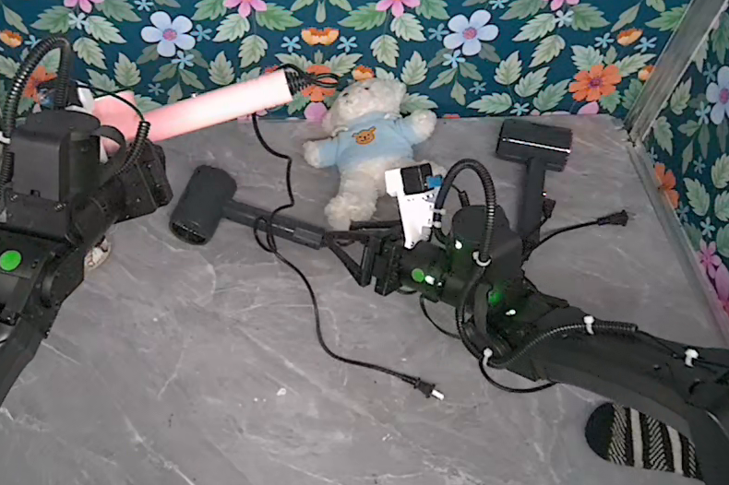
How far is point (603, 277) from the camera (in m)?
1.029
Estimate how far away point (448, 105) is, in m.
1.231
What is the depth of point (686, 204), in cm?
113.7
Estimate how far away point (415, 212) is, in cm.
75.7
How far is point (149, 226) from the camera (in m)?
1.084
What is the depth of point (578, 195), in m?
1.130
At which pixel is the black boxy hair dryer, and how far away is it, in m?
(543, 146), 1.122 m
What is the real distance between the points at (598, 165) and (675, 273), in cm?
23.5
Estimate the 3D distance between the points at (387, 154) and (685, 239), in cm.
52.5
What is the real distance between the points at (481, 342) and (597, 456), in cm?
32.8
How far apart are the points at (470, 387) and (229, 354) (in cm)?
33.3
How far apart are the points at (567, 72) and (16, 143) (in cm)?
98.6
